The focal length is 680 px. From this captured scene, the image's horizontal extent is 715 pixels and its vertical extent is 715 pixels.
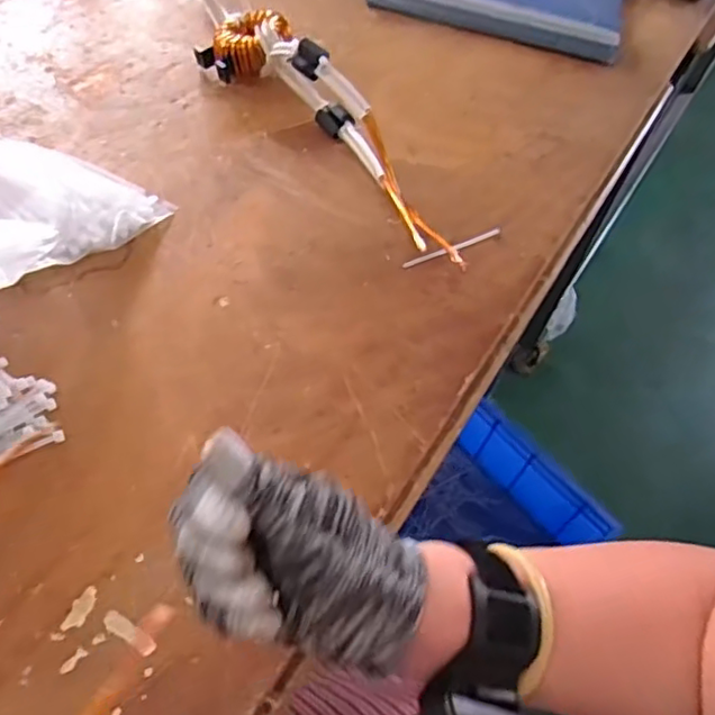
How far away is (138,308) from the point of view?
502 millimetres

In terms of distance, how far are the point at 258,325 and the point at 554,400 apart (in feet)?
3.404

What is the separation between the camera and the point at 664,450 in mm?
1361

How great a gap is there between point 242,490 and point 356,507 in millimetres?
55

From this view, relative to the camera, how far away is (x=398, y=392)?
489mm

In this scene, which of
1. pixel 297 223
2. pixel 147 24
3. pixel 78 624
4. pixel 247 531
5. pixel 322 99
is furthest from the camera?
pixel 147 24

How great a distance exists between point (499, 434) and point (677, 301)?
843 millimetres

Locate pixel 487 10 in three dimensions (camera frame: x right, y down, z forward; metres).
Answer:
(0.155, -0.419, 0.824)

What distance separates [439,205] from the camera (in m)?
0.630

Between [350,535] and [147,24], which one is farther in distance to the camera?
[147,24]

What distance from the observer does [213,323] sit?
0.503 metres

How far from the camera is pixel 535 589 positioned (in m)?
0.332

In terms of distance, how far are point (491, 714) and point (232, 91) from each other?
0.608m

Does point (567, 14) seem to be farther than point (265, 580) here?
Yes

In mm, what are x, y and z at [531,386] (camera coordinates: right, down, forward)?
(355, 58, 1435)

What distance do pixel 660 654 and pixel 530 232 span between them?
364 mm

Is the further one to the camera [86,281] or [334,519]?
[86,281]

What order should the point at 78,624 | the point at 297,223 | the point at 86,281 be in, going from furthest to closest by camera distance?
the point at 297,223 → the point at 86,281 → the point at 78,624

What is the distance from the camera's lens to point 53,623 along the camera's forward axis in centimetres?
36.1

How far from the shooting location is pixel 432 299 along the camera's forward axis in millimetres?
555

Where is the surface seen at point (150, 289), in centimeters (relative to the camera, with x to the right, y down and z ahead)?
(-16.0, -5.2, 51.5)

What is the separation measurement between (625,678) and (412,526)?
2.881ft

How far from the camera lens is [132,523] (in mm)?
403
